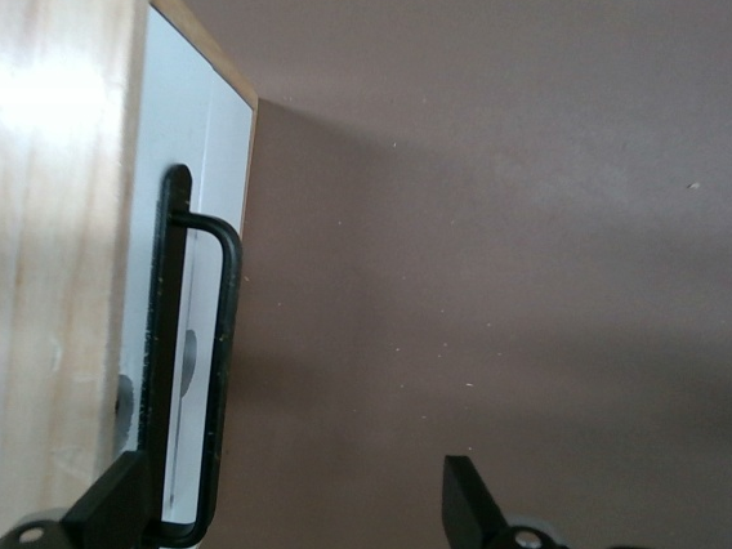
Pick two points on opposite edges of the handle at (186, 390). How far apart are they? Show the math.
Real span ≈ 15.2 cm
Endpoints: (174, 548), (201, 216)
Span in pixels = sqrt((201 - 174)^2 + (548 - 216)^2) = 333 px
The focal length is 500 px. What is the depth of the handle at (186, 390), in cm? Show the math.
Distance = focal length * real span / span in pixels = 500 * 15.2 / 333 = 22.8 cm
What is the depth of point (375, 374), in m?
0.39
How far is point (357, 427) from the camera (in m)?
0.40
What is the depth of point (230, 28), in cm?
36.5
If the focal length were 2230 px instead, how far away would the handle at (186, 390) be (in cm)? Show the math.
Distance = focal length * real span / span in pixels = 2230 * 15.2 / 333 = 101.8 cm
